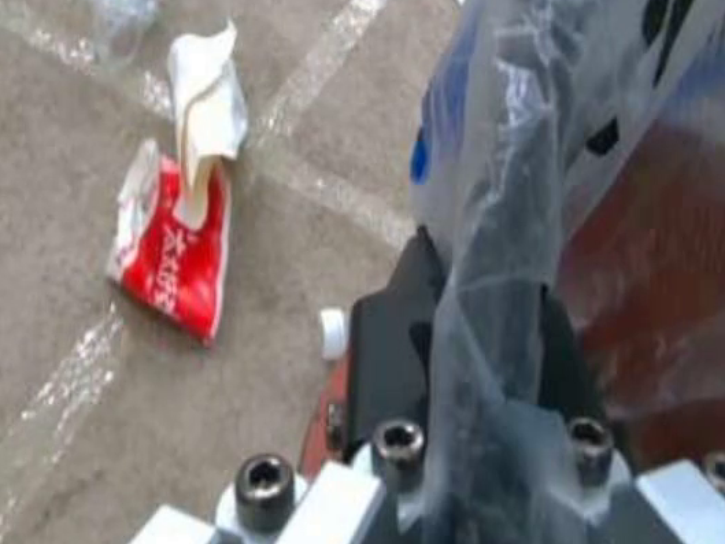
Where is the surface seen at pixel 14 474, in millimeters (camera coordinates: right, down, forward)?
(-250, 110, 486)

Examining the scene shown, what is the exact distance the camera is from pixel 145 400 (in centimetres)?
53.8

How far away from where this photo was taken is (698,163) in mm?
175

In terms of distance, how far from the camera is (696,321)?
0.624 feet

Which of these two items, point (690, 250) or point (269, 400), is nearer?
point (690, 250)

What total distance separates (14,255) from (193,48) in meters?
0.245

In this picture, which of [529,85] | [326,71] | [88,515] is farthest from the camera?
[326,71]

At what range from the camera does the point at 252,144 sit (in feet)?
2.405

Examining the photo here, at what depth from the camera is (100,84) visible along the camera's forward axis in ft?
2.422

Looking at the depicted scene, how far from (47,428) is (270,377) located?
0.173m

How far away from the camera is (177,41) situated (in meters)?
0.744

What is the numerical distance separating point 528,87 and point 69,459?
1.576ft

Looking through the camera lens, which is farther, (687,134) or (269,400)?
(269,400)

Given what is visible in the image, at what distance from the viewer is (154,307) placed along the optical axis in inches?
23.16

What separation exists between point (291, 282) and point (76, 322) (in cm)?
18.7

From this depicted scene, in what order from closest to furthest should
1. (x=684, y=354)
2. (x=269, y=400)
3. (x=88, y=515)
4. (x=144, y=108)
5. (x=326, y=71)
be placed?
1. (x=684, y=354)
2. (x=88, y=515)
3. (x=269, y=400)
4. (x=144, y=108)
5. (x=326, y=71)

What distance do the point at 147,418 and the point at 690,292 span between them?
43.8cm

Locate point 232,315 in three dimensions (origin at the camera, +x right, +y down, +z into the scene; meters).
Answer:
(-0.115, 0.029, 0.600)

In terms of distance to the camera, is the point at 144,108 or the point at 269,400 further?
the point at 144,108

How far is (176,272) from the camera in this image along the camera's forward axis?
575 mm

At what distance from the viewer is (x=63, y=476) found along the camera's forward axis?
49.2 centimetres

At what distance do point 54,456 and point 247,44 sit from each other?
1.535 ft

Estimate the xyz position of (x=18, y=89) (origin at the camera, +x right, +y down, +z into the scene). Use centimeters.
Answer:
(-35.9, -14.3, 71.1)
